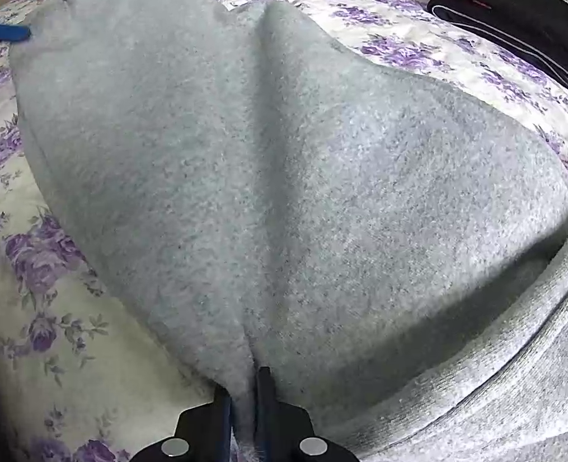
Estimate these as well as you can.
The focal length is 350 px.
Distance of pixel x=128, y=200 from camera < 10 inches? True or false?
true
Not the pixel distance, the real one: how far is pixel x=411, y=192 from pixel x=128, y=200?
4.7 inches
Depth estimate for pixel x=411, y=192, please.
5.3 inches
Compute the norm of the vector from pixel x=322, y=313 to pixel x=232, y=25.
7.9 inches
What's the camera's distance to pixel x=322, y=313?
4.6 inches
Check if pixel x=81, y=389 is closer to camera than pixel x=232, y=25. True or false?
true
